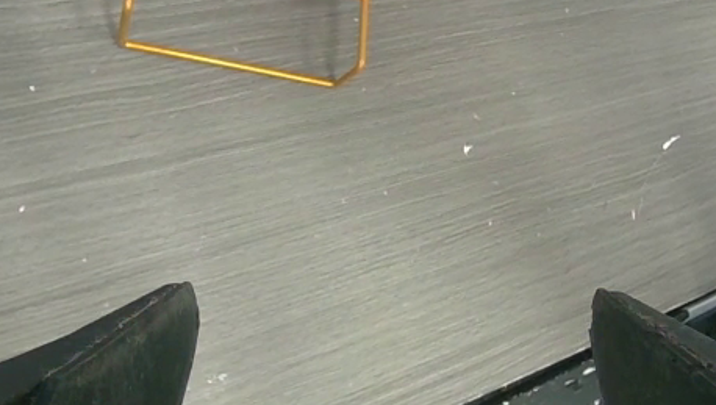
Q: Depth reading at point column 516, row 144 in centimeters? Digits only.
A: 55.8
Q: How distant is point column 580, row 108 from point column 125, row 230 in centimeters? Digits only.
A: 39.1
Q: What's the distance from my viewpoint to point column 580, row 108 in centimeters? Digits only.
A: 59.0
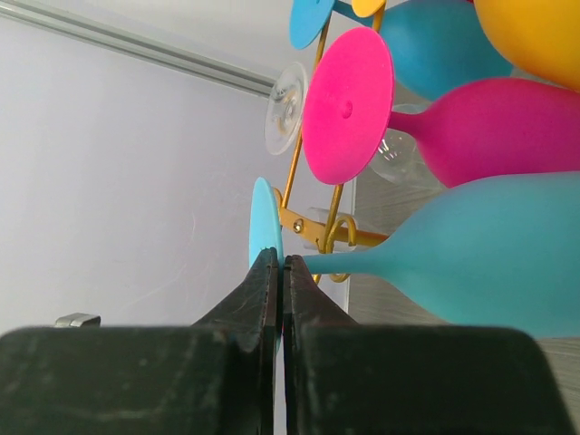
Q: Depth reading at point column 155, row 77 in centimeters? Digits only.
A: 72.1
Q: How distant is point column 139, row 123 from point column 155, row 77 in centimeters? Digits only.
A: 9.6
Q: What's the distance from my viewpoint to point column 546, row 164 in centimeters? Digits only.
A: 20.6
